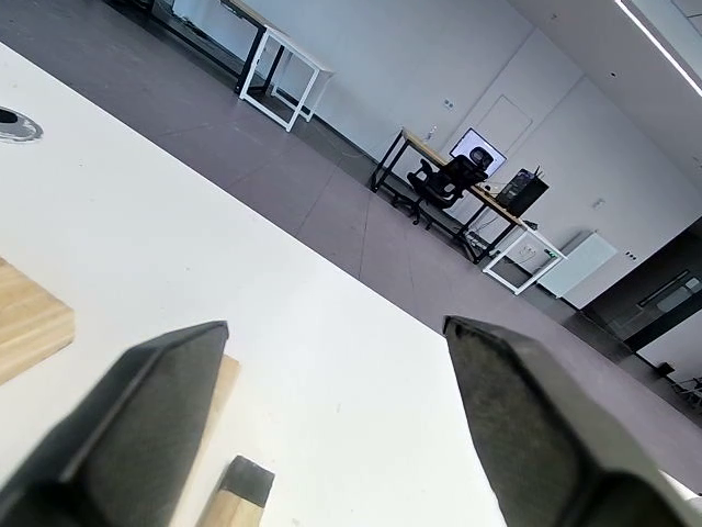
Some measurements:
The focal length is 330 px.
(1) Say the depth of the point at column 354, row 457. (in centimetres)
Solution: 19.5
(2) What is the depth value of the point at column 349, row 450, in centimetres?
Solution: 19.6
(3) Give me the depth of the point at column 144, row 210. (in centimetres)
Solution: 25.2
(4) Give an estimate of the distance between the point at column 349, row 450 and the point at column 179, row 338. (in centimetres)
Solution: 15.2
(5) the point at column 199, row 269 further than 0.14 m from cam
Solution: Yes
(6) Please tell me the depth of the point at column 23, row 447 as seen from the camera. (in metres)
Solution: 0.121
